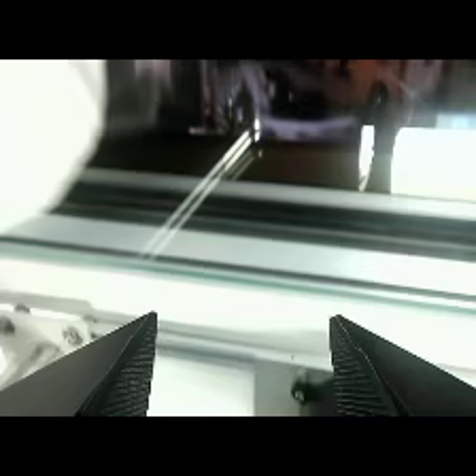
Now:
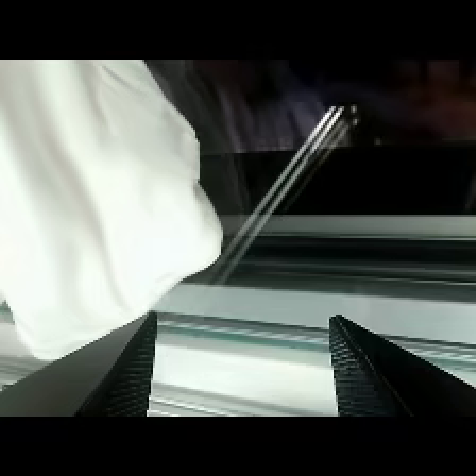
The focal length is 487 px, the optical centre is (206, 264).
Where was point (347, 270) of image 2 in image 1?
[267, 230]
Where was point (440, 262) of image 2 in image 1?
[321, 228]
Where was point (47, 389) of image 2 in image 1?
on the gripper
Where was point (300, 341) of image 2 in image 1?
[231, 276]
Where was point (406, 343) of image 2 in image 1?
[297, 277]
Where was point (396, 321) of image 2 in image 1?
[293, 263]
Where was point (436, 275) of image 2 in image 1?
[318, 236]
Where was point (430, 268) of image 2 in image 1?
[314, 232]
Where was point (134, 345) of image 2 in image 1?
on the gripper
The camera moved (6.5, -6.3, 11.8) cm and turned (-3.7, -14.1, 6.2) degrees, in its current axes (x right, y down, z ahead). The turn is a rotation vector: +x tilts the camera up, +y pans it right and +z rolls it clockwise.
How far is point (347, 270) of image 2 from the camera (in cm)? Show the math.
Match in image 1: (267, 230)
Lens distortion: small
Corrected for the turn = (267, 230) rotated by (3.7, 14.1, -6.2) degrees = (390, 181)
Parallax in y = 181 - 270 = -89 px
Pixels from centre = 181 - 264 = -83 px
Depth = (focal length * move down - pixels from centre * move ahead) / parallax = (487 * (-6.3) - (-83) * 11.8) / (-89) = (-3068.1 - (-979.4)) / (-89) = -2088.7 / (-89) = 23.5 cm
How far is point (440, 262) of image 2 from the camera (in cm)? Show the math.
Match in image 1: (321, 228)
Lens distortion: small
Corrected for the turn = (321, 228) rotated by (3.7, 14.1, -6.2) degrees = (453, 171)
Parallax in y = 171 - 262 = -91 px
Pixels from centre = 171 - 264 = -93 px
Depth = (focal length * move down - pixels from centre * move ahead) / parallax = (487 * (-6.3) - (-93) * 11.8) / (-91) = (-3068.1 - (-1097.4)) / (-91) = -1970.7 / (-91) = 21.7 cm
